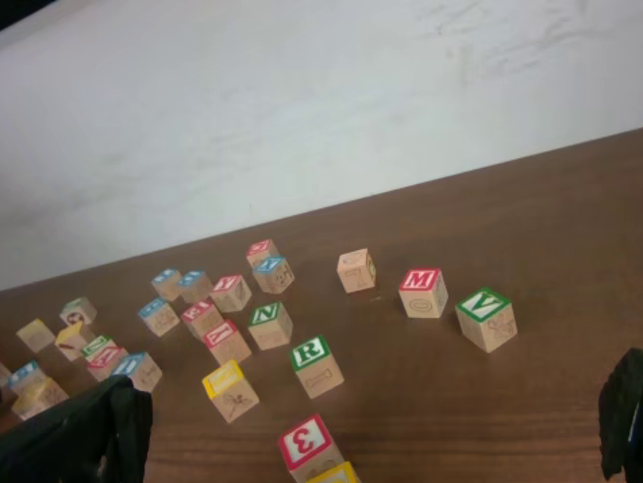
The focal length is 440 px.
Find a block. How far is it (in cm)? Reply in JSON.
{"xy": [486, 319], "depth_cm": 30.8}
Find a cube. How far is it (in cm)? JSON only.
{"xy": [231, 394], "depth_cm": 34.9}
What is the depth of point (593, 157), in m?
0.514
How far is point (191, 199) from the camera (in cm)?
70.6
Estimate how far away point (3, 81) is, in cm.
65.2
